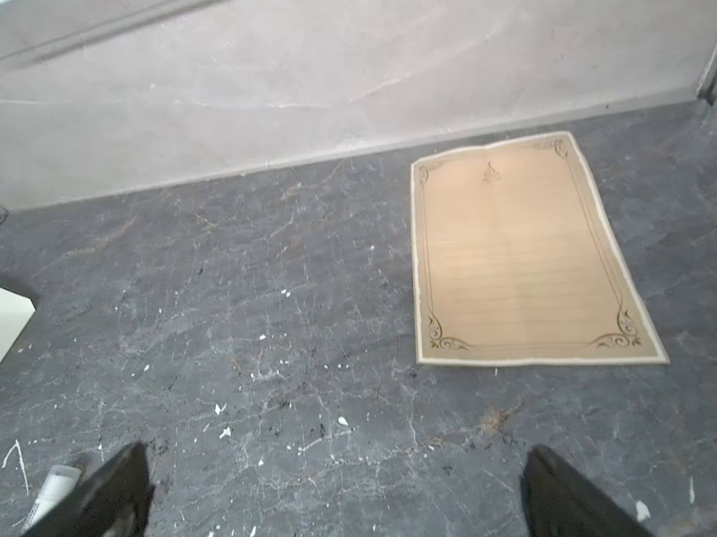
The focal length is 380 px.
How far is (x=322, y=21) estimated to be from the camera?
1.408 feet

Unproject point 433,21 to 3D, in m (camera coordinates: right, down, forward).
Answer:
(0.085, -0.266, 0.424)

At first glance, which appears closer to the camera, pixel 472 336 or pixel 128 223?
pixel 472 336

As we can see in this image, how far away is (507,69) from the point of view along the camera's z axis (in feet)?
1.515

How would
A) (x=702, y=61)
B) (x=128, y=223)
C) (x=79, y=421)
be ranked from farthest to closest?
(x=128, y=223) > (x=702, y=61) > (x=79, y=421)

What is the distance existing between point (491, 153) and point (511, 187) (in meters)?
0.055

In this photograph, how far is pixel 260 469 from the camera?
328mm

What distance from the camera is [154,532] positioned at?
31.9 centimetres

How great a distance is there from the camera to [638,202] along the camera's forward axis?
385 mm

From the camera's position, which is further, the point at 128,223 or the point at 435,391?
the point at 128,223

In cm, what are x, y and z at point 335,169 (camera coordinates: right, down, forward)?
(-3.4, -13.2, 52.6)

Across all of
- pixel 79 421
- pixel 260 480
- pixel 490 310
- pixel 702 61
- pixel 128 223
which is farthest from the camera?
pixel 128 223

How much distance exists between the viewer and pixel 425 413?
0.323 metres

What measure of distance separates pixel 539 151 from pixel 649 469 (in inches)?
12.08

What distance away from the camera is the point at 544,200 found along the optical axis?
1.340 feet

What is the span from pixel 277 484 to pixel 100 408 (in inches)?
8.89

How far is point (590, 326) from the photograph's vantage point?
330 millimetres

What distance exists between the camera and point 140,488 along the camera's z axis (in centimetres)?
8.6

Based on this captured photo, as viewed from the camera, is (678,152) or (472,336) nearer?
(472,336)

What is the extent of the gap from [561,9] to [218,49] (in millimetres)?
402

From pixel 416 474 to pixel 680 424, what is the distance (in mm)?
185

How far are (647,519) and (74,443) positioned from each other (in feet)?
1.602

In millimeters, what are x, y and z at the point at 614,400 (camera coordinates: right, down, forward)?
(189, 90, 299)
